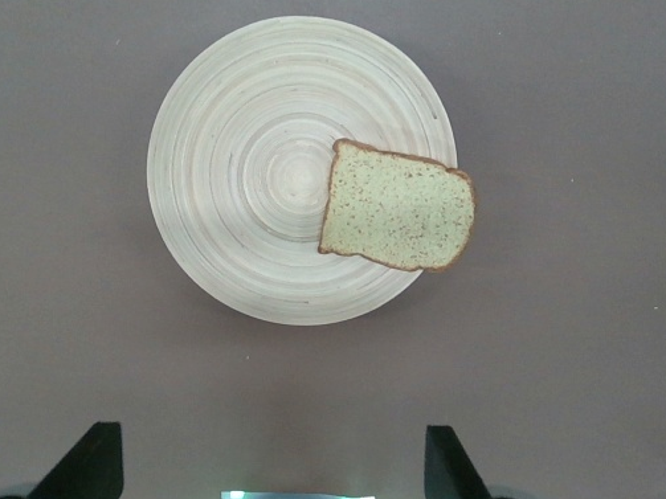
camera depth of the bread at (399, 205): 490 mm.
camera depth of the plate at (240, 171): 513 mm.
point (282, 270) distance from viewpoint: 536 mm.
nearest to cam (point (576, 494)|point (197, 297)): Point (197, 297).
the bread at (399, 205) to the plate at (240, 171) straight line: 162 mm.
